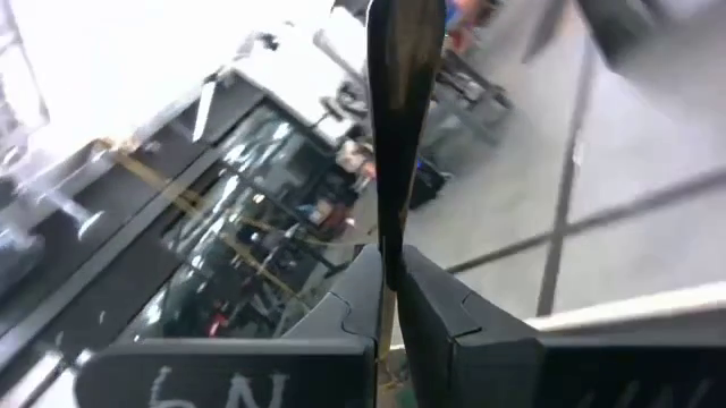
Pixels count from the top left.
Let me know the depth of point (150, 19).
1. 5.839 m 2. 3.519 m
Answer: 2
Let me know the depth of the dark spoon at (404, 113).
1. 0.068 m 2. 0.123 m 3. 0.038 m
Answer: 1
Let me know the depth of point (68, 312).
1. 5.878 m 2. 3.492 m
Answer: 2
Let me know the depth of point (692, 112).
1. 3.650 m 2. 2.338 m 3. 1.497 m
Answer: 3
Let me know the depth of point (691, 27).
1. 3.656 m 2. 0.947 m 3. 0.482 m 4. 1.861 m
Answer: 4
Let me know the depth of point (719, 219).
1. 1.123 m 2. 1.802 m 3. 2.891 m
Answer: 1
